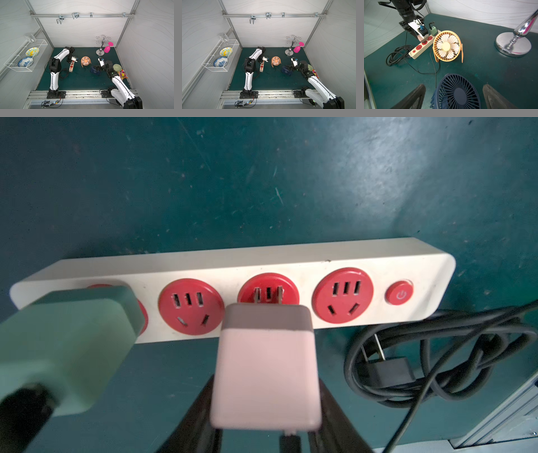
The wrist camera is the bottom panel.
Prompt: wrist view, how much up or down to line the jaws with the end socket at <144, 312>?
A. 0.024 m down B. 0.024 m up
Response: B.

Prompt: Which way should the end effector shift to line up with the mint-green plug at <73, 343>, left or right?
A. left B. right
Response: A.

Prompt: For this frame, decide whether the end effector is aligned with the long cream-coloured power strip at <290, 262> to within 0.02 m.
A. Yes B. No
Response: B.

